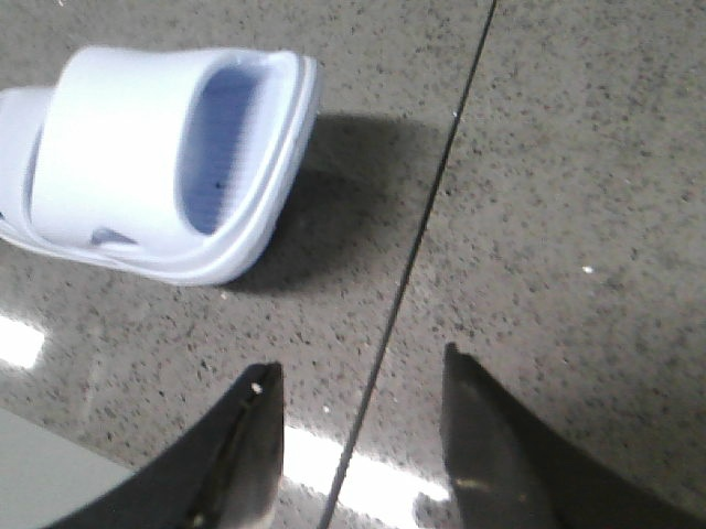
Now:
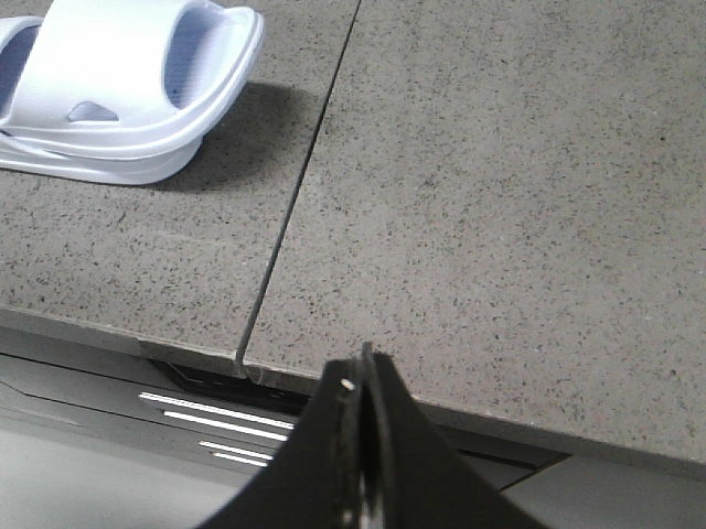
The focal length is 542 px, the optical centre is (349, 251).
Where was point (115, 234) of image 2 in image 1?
[182, 352]
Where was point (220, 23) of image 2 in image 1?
[267, 75]
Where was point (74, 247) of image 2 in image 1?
[141, 368]
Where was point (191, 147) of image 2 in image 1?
[257, 242]
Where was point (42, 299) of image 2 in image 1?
[108, 438]
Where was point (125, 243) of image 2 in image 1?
[192, 366]
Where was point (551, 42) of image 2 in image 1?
out of view
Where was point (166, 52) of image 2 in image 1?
[183, 150]
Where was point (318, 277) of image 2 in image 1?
[424, 444]
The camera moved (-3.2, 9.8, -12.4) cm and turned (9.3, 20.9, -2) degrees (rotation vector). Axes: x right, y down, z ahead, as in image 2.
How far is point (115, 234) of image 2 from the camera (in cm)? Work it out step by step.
In image 1: (182, 352)
Lens distortion: small
Corrected for the turn = (182, 352) rotated by (-9.3, -20.9, 2) degrees = (-99, 470)
Disparity in y = 470 - 234 = 236 px
Pixels from centre = 470 - 251 = 219 px
Depth = (focal length * move down - pixels from centre * move ahead) / disparity = (542 * 9.8 - 219 * (-12.4)) / 236 = (5311.6 - (-2715.6)) / 236 = 8027.2 / 236 = 34.0 cm
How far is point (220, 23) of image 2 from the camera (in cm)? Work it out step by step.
In image 1: (267, 75)
Lens distortion: small
Corrected for the turn = (267, 75) rotated by (-9.3, -20.9, 2) degrees = (56, 146)
Disparity in x = 56 - 220 = -164 px
Pixels from centre = 56 - 349 = -293 px
Depth = (focal length * move right - pixels from centre * move ahead) / disparity = (542 * (-3.2) - (-293) * (-12.4)) / (-164) = (-1734.4 - 3633.2) / (-164) = -5367.6 / (-164) = 32.7 cm
